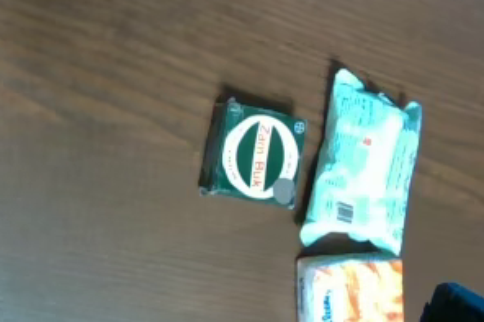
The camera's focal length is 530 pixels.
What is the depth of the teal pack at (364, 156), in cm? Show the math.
Real span ~ 10.5 cm
Opposite edges: (351, 238), (375, 93)
Span in pixels = sqrt((375 - 351)**2 + (238 - 93)**2) = 147 px
Depth = focal length * real span / span in pixels = 530 * 10.5 / 147 = 37.9 cm
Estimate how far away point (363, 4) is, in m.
0.419
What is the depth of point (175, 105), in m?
0.371
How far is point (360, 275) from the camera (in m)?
0.374
